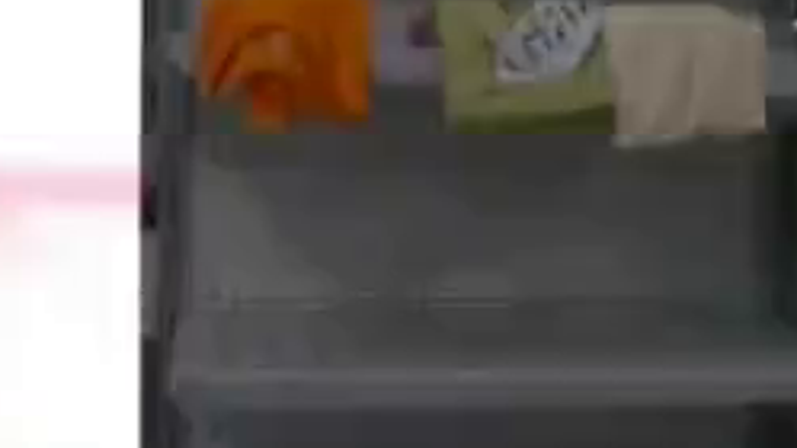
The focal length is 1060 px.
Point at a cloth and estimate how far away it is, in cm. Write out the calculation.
Location: (286, 30)
Endpoints: (200, 56), (372, 56)
Size in the image = 372 − 200 = 172 px
Physical size ≈ 18.3 cm
Depth = focal length × physical size / size in the image = 1060 × 18.3 / 172 = 112.8 cm
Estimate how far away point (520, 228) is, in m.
1.581
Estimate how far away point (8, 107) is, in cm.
165.9
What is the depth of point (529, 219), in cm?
158.1
